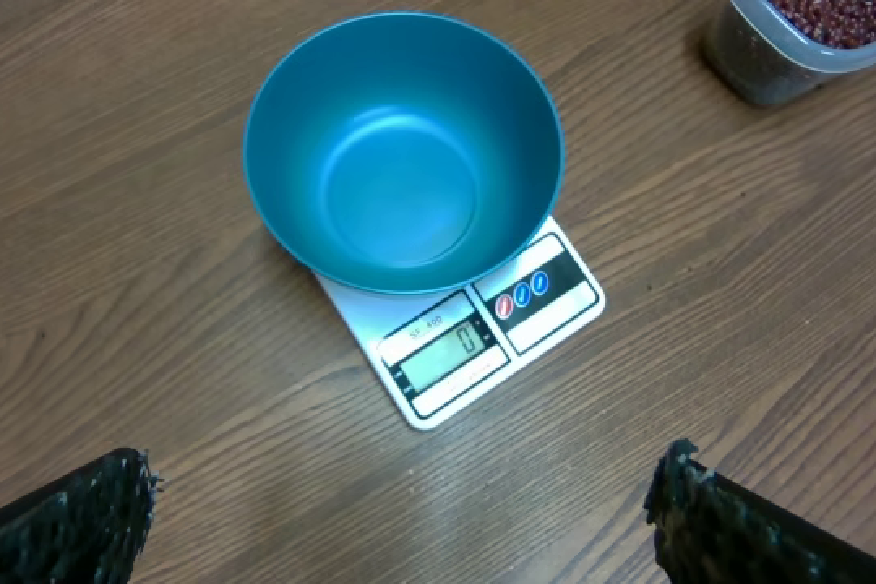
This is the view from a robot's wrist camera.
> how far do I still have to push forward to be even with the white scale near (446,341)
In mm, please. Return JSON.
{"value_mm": 212}
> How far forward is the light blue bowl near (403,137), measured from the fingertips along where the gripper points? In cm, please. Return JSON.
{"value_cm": 28.6}
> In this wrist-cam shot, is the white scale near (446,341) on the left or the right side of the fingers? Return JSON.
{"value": "right"}
